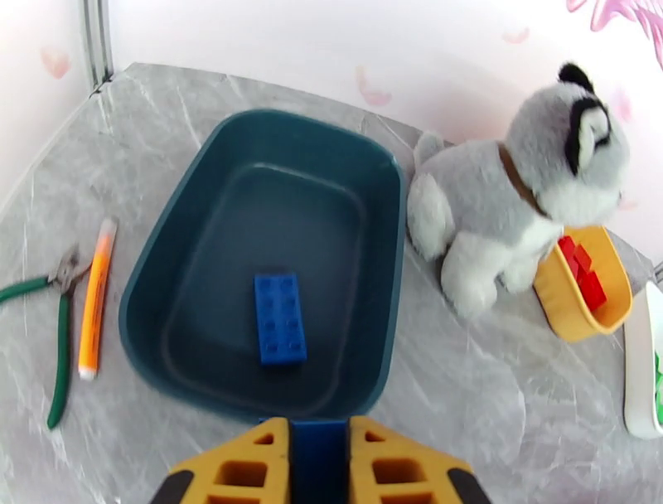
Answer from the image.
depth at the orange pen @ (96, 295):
224 mm.
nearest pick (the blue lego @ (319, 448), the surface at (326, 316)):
The blue lego @ (319, 448).
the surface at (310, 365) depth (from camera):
249 mm.
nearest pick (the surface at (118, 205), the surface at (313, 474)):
The surface at (313, 474).
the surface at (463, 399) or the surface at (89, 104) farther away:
The surface at (89, 104).
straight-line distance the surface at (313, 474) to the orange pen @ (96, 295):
230 mm.
